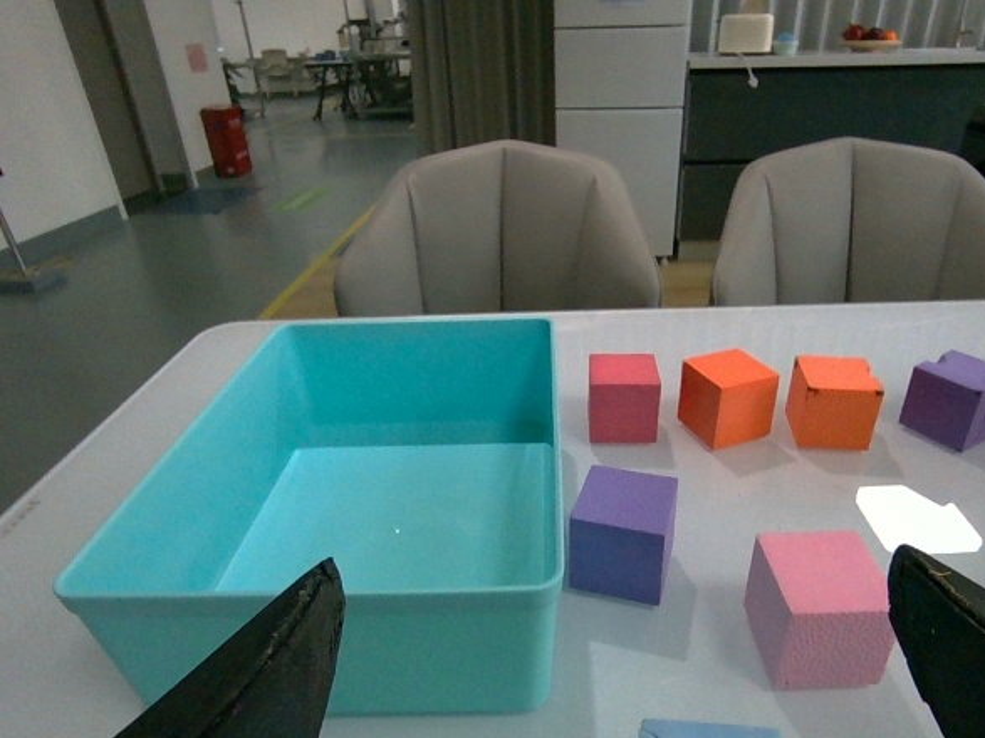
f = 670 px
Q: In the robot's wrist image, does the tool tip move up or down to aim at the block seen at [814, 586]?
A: down
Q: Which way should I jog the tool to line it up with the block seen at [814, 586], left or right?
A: right
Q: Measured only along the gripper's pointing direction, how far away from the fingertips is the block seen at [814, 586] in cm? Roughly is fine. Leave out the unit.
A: 18
